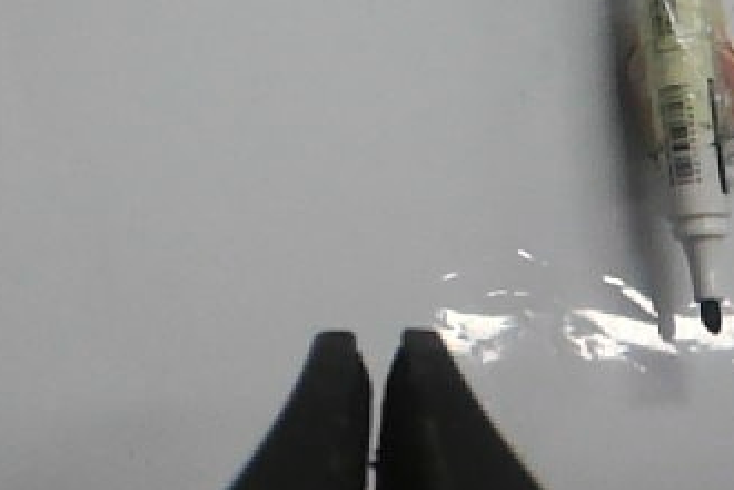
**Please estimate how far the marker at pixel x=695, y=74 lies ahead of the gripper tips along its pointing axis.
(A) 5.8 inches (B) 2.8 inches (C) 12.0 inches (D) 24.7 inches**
A

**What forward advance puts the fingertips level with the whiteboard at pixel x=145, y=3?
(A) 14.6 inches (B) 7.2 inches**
B

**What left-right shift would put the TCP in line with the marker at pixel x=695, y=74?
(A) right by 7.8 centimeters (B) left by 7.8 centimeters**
A

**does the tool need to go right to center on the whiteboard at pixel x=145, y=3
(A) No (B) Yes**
A

